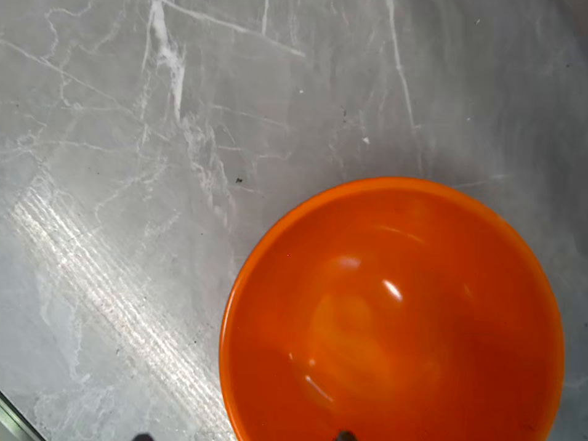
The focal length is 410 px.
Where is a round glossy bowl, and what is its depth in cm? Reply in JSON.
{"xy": [393, 345], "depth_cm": 18.5}
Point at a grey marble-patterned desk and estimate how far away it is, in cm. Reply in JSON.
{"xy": [50, 51], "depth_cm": 19.2}
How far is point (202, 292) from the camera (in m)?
0.195
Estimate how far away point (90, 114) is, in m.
0.192
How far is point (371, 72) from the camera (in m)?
0.189
